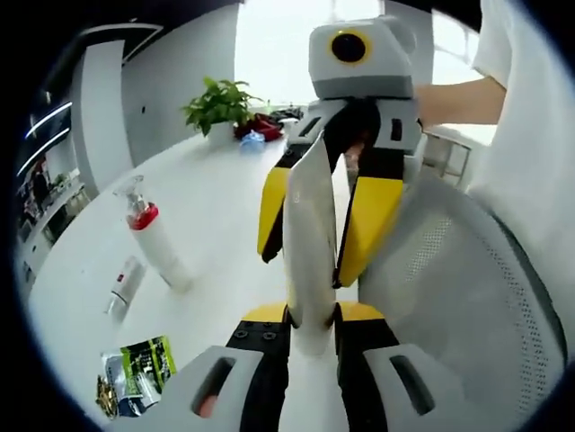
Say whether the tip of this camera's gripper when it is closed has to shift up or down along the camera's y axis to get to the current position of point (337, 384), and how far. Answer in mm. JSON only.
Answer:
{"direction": "down", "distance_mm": 114}

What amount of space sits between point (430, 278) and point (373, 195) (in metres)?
0.153

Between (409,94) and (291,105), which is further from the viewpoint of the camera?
(291,105)

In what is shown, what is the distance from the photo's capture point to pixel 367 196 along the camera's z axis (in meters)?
0.087

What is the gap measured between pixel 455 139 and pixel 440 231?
2.248m

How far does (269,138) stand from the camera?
2.723 ft

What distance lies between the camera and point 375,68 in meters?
0.093

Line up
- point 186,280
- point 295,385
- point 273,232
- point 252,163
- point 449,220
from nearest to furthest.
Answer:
point 273,232
point 295,385
point 449,220
point 186,280
point 252,163

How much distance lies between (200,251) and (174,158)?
0.775 m

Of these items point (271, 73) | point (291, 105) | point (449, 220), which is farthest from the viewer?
point (271, 73)

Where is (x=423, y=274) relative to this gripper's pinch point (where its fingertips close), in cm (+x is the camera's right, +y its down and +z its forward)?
(13.5, 0.9, 5.5)

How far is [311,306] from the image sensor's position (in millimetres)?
90

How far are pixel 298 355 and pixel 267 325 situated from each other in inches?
4.91

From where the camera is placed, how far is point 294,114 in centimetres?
125.9

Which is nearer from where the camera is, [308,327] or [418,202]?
[308,327]

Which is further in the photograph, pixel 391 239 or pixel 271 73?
pixel 271 73

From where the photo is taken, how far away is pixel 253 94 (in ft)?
5.879

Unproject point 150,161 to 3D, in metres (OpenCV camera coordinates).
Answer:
(-0.917, -0.355, 0.798)

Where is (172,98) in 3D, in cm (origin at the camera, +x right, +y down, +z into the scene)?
(-182.4, -167.6, 168.5)

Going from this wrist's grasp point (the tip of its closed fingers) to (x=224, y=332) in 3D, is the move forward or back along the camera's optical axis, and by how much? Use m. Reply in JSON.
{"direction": "forward", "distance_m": 0.057}

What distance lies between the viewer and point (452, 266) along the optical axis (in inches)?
5.93

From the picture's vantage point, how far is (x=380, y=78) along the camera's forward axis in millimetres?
98

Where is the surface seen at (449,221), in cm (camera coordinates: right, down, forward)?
(15.6, 0.0, 16.4)

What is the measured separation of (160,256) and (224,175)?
1.330 feet

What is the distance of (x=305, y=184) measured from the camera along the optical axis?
70mm

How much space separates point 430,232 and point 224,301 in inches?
10.54

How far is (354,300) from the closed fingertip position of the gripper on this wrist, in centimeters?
12.7
